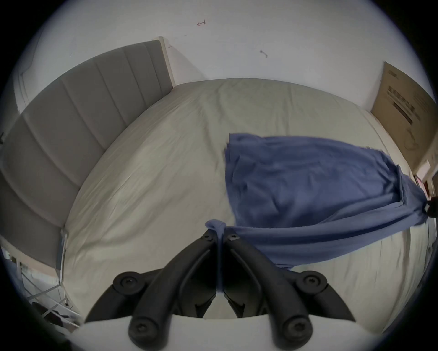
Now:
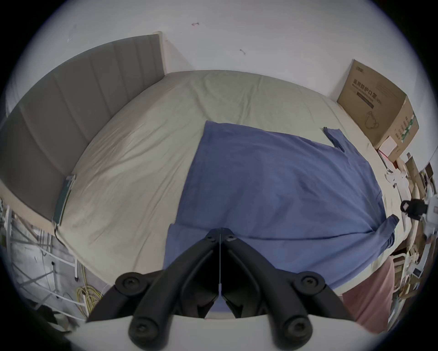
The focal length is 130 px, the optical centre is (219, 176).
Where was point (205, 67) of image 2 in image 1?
[220, 76]
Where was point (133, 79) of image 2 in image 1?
[129, 99]
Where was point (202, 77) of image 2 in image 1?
[216, 89]
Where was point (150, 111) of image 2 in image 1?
[141, 151]
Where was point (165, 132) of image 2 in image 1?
[153, 205]
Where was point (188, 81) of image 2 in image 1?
[197, 96]
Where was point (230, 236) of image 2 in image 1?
on the gripper
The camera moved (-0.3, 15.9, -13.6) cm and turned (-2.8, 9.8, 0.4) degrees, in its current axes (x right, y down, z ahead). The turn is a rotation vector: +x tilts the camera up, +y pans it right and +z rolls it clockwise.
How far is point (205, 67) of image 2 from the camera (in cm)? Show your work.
Same point in image 1: (220, 76)
Lens distortion: too large to triangulate
Depth ≈ 74.7 cm
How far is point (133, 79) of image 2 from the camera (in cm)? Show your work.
Same point in image 1: (129, 99)
Lens distortion: too large to triangulate
Depth ≈ 45.4 cm
